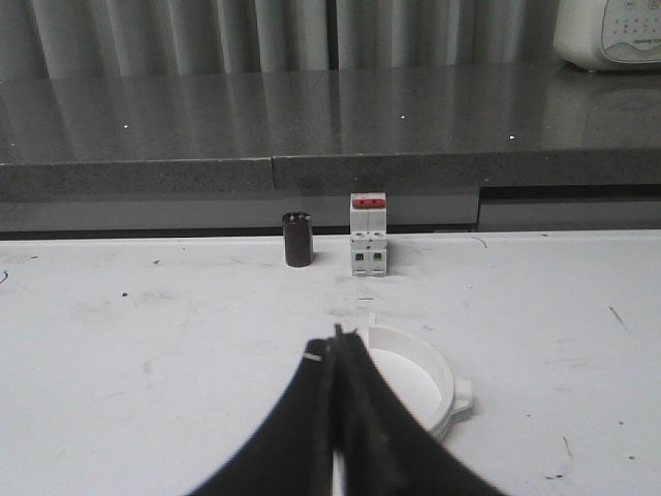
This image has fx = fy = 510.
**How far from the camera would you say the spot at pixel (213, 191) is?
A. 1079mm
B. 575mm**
B. 575mm

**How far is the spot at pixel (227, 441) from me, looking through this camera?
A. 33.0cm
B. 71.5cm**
A. 33.0cm

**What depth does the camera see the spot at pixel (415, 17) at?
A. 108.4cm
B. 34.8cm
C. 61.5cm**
A. 108.4cm

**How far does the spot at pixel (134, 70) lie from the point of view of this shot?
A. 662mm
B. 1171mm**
B. 1171mm

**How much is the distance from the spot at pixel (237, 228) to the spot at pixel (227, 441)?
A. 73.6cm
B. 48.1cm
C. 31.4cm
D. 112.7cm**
C. 31.4cm

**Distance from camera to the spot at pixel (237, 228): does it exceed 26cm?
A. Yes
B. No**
A. Yes

